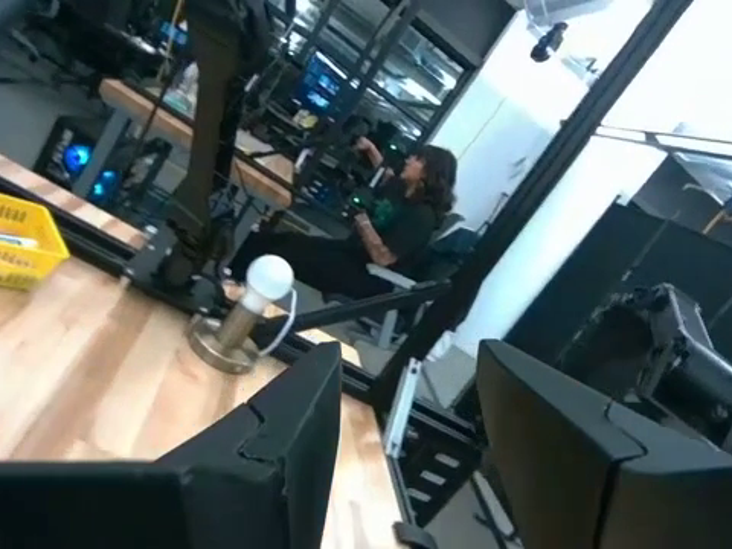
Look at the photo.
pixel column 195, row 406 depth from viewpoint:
54.1 cm
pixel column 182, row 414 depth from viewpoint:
51.5 cm
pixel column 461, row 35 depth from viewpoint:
471.4 cm
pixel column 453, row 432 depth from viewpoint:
85.1 cm
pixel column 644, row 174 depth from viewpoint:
360.4 cm
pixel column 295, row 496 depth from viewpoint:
6.6 cm
